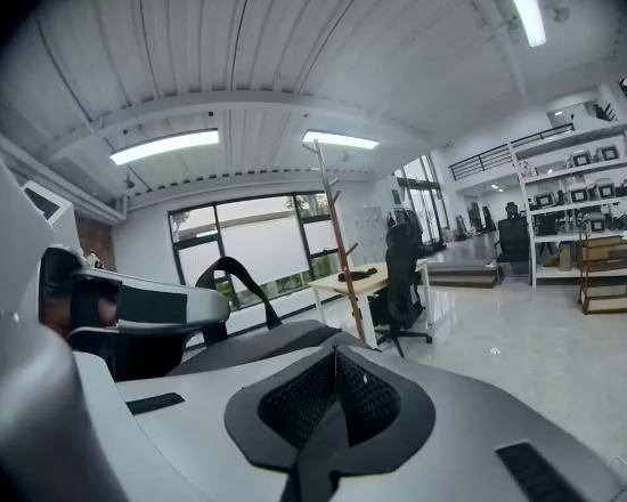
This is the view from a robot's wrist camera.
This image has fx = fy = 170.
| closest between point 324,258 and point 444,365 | Point 444,365 |
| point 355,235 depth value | 3.53 m |
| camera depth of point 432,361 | 1.01 m |
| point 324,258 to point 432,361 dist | 3.13 m |
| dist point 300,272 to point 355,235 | 1.41 m |
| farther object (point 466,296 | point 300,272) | Point 300,272 |
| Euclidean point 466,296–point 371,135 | 2.95 m |
